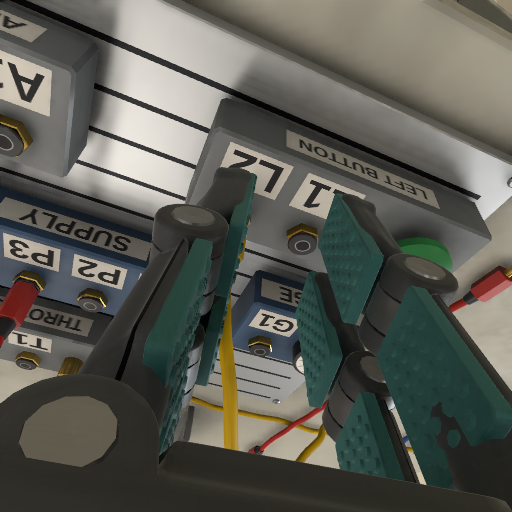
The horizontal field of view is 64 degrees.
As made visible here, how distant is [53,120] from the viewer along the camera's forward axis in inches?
7.23

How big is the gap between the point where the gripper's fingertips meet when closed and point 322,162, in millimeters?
91

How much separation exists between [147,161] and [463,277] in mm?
241

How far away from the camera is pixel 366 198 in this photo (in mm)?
205

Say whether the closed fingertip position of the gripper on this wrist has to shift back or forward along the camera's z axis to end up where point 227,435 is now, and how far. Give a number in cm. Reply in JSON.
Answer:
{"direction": "forward", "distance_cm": 3.9}

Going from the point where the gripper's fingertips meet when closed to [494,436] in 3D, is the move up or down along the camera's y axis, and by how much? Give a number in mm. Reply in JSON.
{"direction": "down", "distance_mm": 19}

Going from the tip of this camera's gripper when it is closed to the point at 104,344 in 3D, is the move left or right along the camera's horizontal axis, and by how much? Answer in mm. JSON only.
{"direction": "left", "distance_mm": 28}

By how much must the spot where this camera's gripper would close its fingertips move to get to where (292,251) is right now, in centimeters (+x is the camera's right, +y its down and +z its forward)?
(1.3, -0.8, 9.5)

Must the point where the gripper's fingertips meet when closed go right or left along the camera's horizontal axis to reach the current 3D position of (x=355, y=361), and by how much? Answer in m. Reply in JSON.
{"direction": "right", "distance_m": 0.019}

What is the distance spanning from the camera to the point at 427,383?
0.071m

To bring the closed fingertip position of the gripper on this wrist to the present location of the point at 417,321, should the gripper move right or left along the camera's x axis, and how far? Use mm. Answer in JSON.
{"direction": "right", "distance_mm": 23}

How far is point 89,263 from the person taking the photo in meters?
0.252

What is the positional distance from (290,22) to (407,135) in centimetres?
8.2

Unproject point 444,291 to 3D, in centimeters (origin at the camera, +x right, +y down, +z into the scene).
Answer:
(3.9, 0.7, 8.5)

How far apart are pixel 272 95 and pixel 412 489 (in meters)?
0.190

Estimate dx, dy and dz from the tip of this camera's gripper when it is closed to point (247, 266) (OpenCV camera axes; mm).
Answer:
(-13, 2, 165)

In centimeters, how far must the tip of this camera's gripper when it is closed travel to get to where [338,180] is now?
8.8

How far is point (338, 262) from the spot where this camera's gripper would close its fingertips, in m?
0.021

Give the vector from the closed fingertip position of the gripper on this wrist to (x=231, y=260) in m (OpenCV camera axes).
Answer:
(-0.013, -0.005, -0.033)

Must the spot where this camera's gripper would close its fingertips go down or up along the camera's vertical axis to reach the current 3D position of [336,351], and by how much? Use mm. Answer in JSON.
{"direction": "down", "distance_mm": 20}
